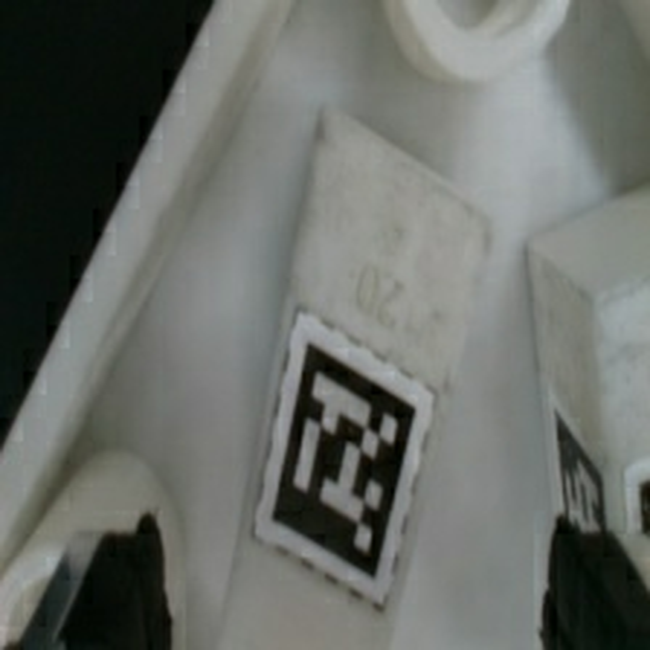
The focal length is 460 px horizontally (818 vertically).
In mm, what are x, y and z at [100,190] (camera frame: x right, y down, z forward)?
(-54, -17, 108)

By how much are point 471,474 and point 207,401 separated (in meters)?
0.067

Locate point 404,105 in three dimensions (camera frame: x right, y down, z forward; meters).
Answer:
(0.017, -0.027, 0.103)

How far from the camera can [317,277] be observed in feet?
0.253

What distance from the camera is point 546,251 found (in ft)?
0.320

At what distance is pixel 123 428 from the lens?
0.116 m

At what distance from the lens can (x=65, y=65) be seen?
104 mm

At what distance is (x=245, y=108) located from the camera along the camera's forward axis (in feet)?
0.341

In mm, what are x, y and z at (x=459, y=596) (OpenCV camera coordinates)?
(34, 41, 120)

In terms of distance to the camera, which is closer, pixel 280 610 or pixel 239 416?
pixel 280 610

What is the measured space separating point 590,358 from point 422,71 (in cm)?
4.6

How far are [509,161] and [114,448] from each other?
0.339 feet

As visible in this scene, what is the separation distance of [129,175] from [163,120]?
33 mm

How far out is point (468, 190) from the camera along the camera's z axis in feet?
0.345

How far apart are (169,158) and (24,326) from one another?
0.060 m

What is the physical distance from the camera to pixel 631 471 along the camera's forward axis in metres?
0.079

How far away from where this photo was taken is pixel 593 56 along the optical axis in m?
0.100

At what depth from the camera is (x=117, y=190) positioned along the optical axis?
10.8cm

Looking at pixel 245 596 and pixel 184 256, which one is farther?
pixel 184 256

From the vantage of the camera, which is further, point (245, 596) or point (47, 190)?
point (47, 190)
